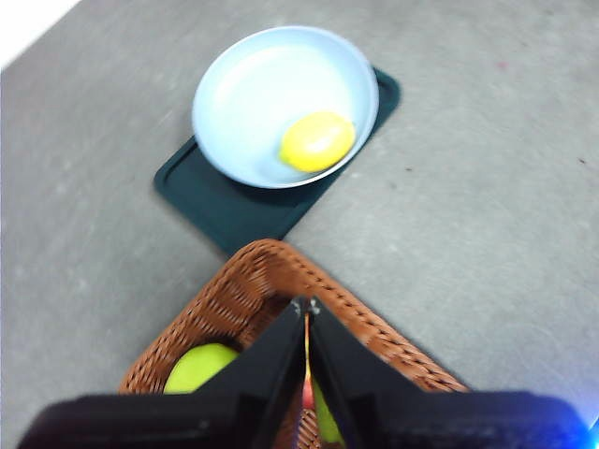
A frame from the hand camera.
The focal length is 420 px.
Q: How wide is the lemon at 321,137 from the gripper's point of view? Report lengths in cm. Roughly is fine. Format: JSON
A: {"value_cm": 6}
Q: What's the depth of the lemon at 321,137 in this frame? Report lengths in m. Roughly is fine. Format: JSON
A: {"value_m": 0.42}
